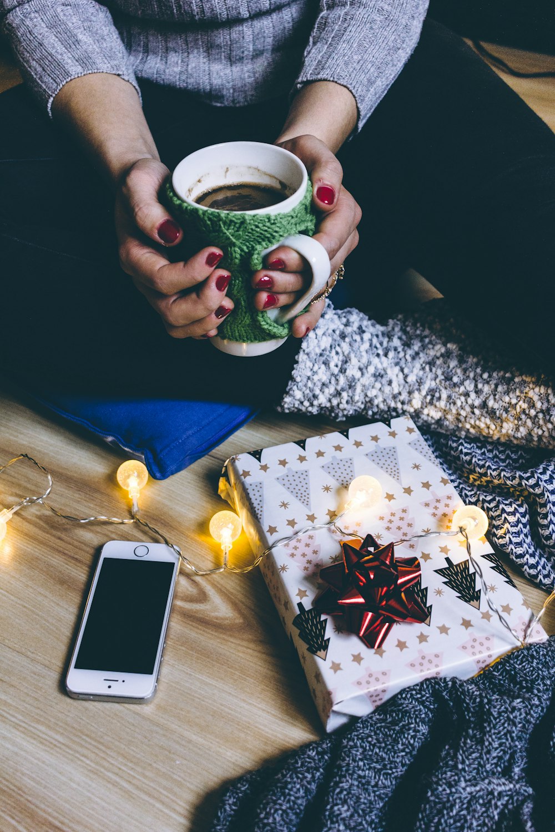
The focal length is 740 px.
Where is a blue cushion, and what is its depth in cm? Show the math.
Position in the image: (155, 427)
Opposite edges: (33, 397), (238, 429)
Apparent size = √((238 − 33)² + (429 − 397)²) = 207 px
True size ≈ 16.9 cm
Depth = focal length × true size ÷ apparent size = 740 × 16.9 ÷ 207 = 60.4 cm
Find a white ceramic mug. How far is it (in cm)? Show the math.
Position in the image: (265, 174)
Opposite edges: (231, 141), (284, 339)
Apparent size = √((284 − 231)² + (339 − 141)²) = 205 px
True size ≈ 12.7 cm
Depth = focal length × true size ÷ apparent size = 740 × 12.7 ÷ 205 = 45.8 cm
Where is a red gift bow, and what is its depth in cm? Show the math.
Position in the image: (372, 590)
Opposite edges: (323, 567), (423, 622)
Apparent size = √((423 − 323)² + (622 − 567)²) = 114 px
True size ≈ 7.4 cm
Depth = focal length × true size ÷ apparent size = 740 × 7.4 ÷ 114 = 48.0 cm
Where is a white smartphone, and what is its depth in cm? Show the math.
Position in the image: (124, 623)
Opposite edges: (102, 700), (147, 543)
Apparent size = √((147 − 102)² + (700 − 543)²) = 163 px
True size ≈ 11.4 cm
Depth = focal length × true size ÷ apparent size = 740 × 11.4 ÷ 163 = 51.8 cm
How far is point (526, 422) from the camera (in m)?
0.58
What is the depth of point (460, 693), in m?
0.47
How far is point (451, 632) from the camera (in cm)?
48.9
